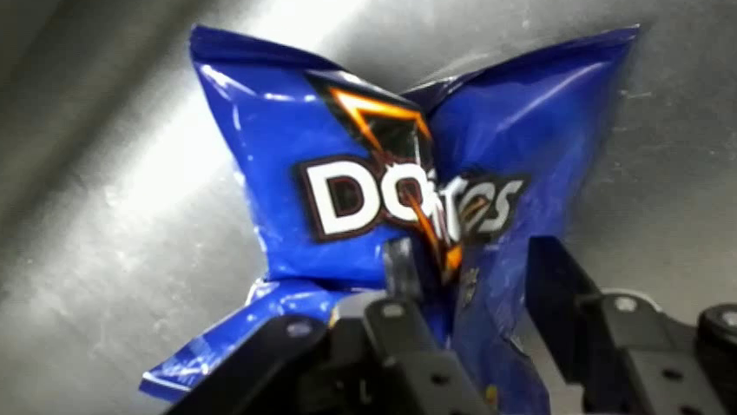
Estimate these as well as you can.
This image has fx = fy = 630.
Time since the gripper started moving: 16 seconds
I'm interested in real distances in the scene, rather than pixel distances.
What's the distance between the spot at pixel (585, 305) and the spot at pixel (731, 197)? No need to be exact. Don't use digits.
eleven centimetres

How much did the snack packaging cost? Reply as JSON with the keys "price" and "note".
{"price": null, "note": "The price can't be told from the photo."}

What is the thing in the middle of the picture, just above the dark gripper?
A crumpled Doritos bag

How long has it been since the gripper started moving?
16 seconds

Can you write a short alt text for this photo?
A robot gripper reaches toward a crumpled blue Doritos bag on a grey metallic surface.

